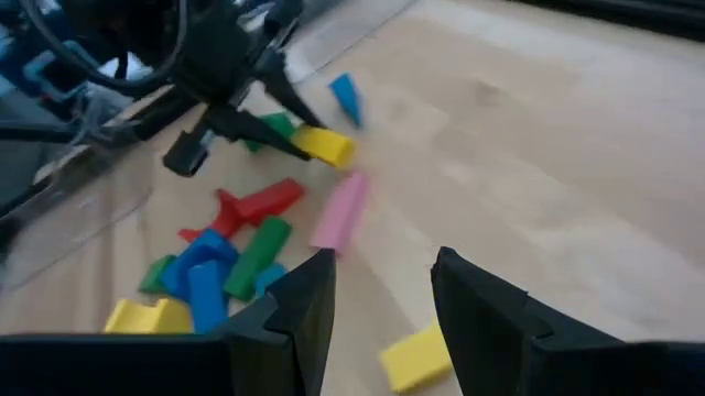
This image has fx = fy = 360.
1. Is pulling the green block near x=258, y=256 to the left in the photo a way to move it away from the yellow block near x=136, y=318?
No
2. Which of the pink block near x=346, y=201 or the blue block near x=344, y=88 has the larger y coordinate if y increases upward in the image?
The blue block
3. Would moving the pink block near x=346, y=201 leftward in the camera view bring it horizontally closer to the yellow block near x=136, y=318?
Yes
